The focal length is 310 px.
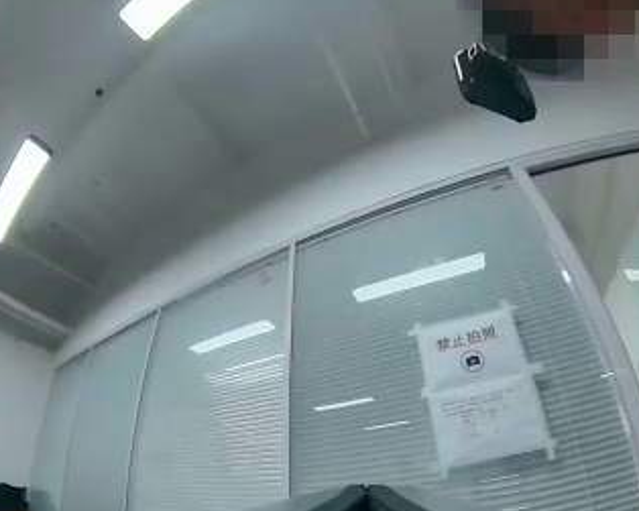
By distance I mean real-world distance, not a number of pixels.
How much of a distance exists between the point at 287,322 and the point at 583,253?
119.4 centimetres

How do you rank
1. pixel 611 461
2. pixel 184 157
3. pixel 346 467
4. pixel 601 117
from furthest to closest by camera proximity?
pixel 184 157 > pixel 601 117 > pixel 346 467 > pixel 611 461

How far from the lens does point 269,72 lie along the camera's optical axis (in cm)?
212.9

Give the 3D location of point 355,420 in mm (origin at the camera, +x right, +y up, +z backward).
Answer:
(106, -534, -896)

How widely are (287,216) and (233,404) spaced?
41.36 inches

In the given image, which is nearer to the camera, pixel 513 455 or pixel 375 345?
pixel 513 455

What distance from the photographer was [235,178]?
261.3 cm

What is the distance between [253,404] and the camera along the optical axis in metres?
1.153

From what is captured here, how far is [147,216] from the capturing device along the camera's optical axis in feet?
10.048

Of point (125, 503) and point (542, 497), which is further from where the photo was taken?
point (125, 503)

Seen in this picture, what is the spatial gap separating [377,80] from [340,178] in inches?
35.58

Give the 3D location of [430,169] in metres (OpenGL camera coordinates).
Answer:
(0.516, 0.428, -1.438)

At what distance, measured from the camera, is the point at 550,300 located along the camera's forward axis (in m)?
0.807

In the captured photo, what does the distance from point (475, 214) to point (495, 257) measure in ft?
0.779

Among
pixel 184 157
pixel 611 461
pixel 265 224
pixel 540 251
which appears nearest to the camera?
pixel 611 461

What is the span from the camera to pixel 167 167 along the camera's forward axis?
268.3 cm

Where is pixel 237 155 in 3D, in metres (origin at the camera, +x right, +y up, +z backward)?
(-0.682, 0.834, -2.606)

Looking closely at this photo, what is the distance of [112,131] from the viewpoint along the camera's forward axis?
2402 millimetres

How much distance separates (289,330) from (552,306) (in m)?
1.006

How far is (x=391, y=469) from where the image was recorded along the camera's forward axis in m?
0.737

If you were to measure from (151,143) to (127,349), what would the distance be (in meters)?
1.645

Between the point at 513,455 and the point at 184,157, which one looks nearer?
the point at 513,455

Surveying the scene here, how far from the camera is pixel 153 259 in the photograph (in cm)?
263.0
